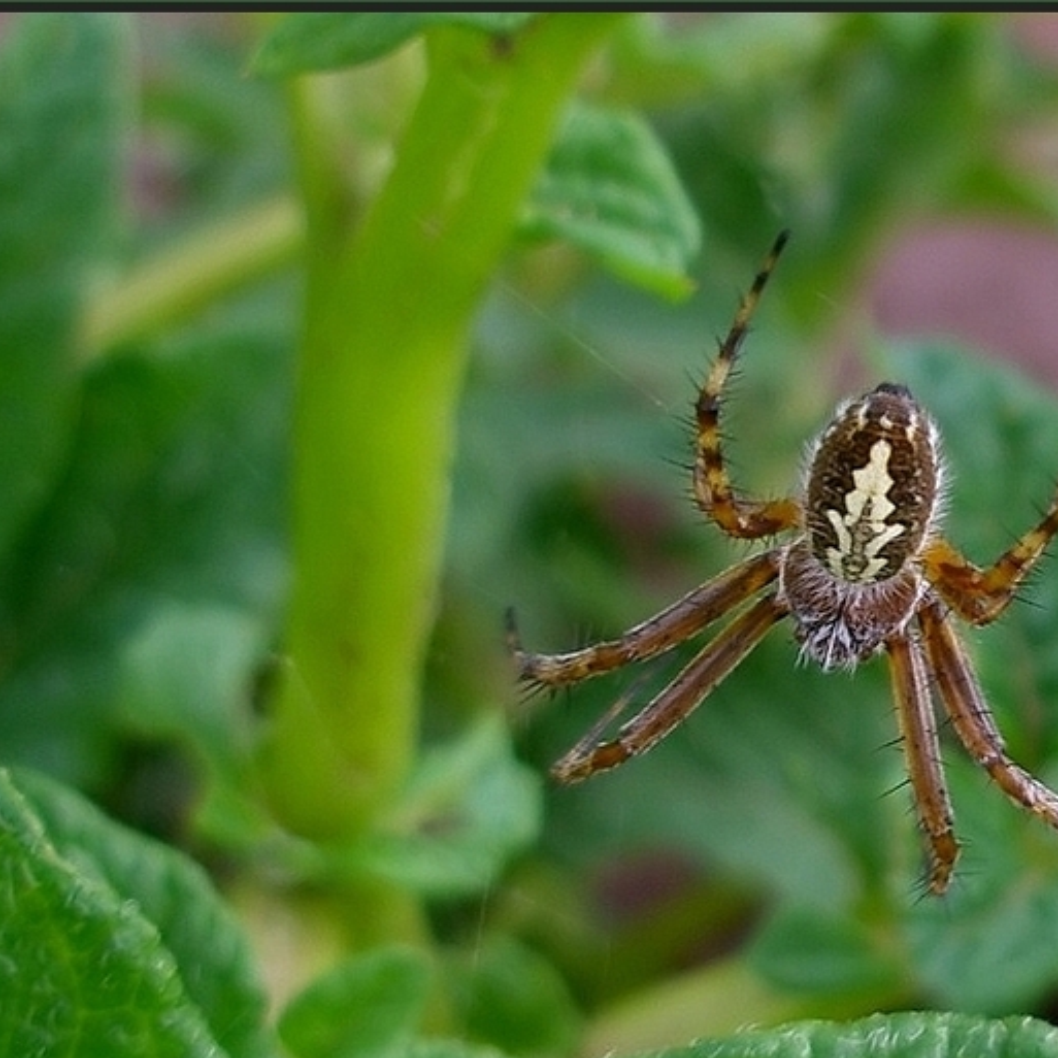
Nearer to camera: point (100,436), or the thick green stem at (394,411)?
the thick green stem at (394,411)
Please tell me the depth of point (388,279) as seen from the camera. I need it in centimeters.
~15.8 centimeters
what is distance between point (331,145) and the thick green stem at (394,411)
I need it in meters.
~0.015 meters
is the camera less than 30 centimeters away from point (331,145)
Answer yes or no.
yes
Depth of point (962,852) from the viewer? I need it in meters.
~0.177 meters
